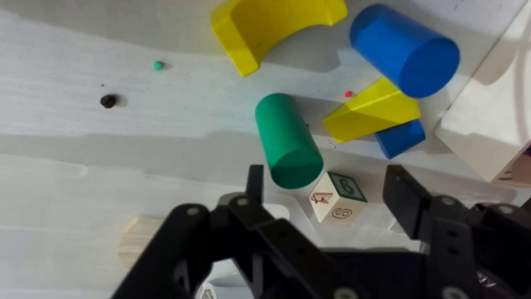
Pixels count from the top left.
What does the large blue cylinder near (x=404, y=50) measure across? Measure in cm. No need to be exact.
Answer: 3cm
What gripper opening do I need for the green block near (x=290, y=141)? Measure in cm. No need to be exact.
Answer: 3cm
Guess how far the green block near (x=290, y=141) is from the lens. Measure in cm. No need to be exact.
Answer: 16cm
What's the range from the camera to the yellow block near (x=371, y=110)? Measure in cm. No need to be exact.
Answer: 20cm
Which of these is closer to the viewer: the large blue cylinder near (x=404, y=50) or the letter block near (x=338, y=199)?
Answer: The large blue cylinder
